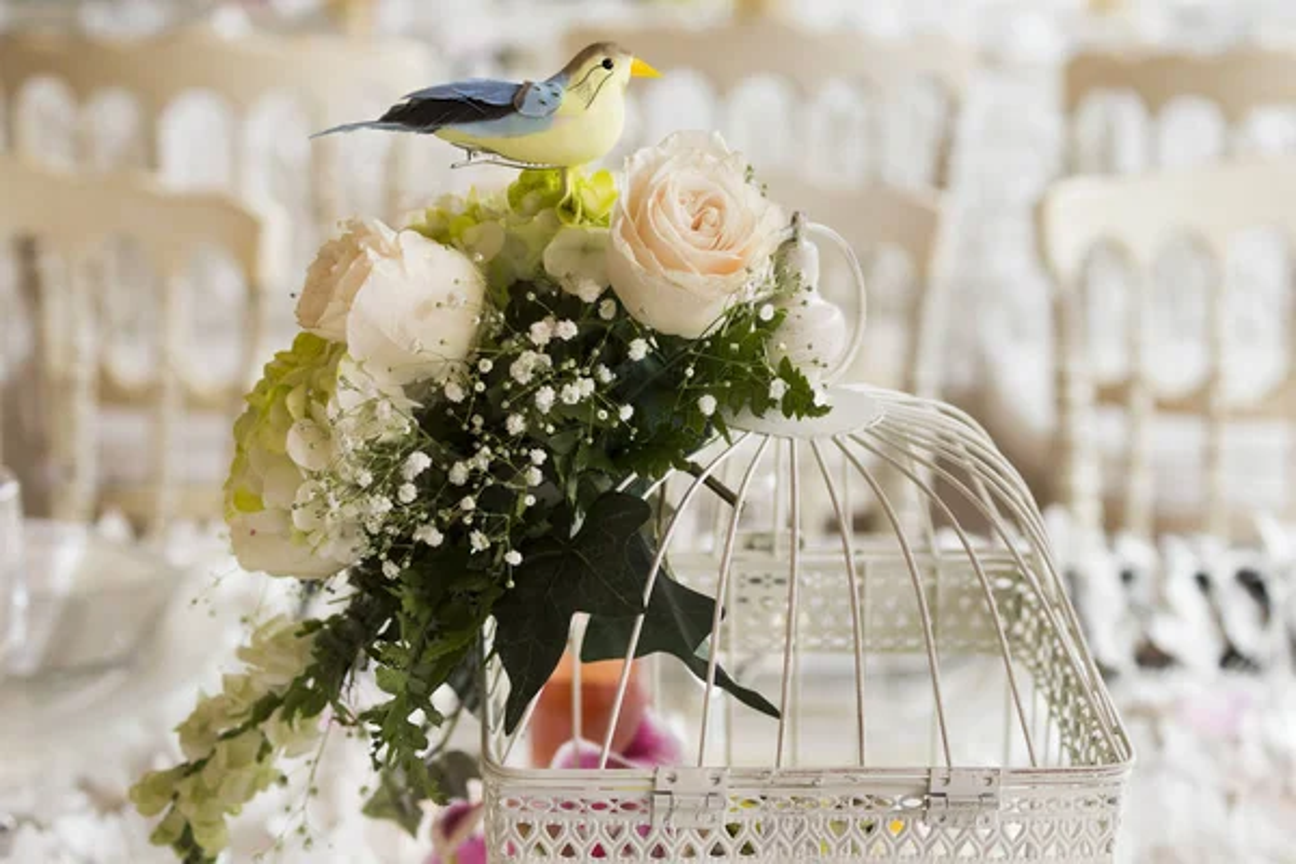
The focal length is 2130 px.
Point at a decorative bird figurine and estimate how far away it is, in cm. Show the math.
Pixel: (528, 113)
Edges: (329, 130), (657, 74)
Size in the image = sqrt((657 - 329)**2 + (130 - 74)**2) = 333 px
Physical size ~ 11.0 cm
Distance = focal length * physical size / size in the image = 2130 * 11.0 / 333 = 70.4 cm
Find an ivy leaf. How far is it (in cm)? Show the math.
Pixel: (569, 590)
Edges: (504, 724), (638, 497)
Size in the image = sqrt((638 - 504)**2 + (724 - 497)**2) = 264 px
Physical size ~ 8.6 cm
Distance = focal length * physical size / size in the image = 2130 * 8.6 / 264 = 69.4 cm
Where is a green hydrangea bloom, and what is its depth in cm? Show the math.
Pixel: (284, 461)
Edges: (266, 571), (301, 333)
Size in the image = sqrt((301 - 266)**2 + (571 - 333)**2) = 241 px
Physical size ~ 8.1 cm
Distance = focal length * physical size / size in the image = 2130 * 8.1 / 241 = 71.6 cm
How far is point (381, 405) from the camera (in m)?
0.685
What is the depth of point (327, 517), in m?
0.696
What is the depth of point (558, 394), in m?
0.690
